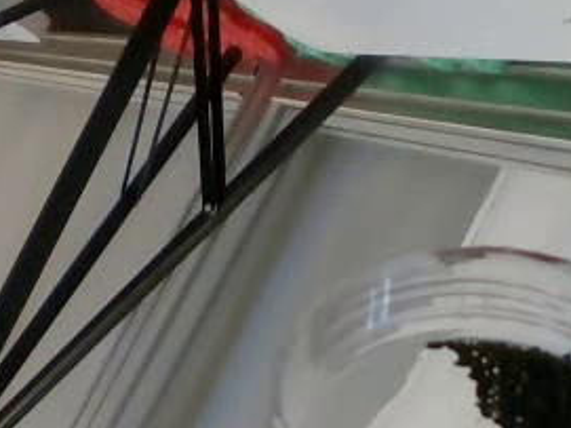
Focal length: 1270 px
> In the actual world, the spot at pixel (140, 388) is how far from the spot at pixel (243, 60)? Measure in m. Leave out the unit.
0.318
> Is it the spot at pixel (13, 93) or the spot at pixel (331, 140) that's closer to the camera?
spot at pixel (331, 140)
> How far back from the lens is the spot at pixel (140, 388)? Measure in m. Leave out the unit.
1.158
> Range to the spot at pixel (382, 114)? Measure in m. Leave out the unit.
1.010
